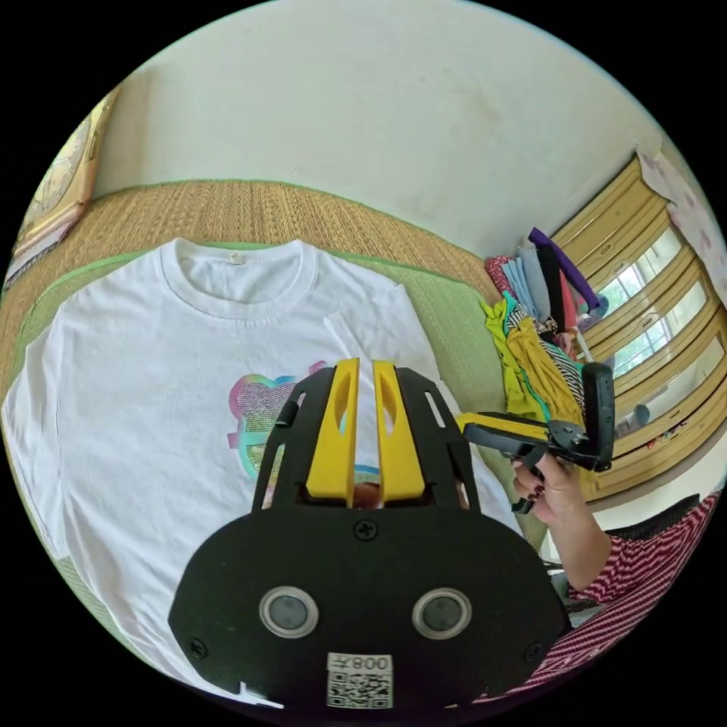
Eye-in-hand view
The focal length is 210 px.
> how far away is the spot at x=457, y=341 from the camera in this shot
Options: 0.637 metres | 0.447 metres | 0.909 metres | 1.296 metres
0.447 metres
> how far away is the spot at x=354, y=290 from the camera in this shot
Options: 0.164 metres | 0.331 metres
0.331 metres
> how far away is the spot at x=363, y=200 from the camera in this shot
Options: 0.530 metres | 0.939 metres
0.530 metres
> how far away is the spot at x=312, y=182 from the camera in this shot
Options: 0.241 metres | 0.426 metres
0.426 metres
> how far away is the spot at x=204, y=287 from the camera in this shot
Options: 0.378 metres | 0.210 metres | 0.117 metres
0.210 metres
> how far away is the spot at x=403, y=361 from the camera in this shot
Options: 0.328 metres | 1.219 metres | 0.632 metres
0.328 metres
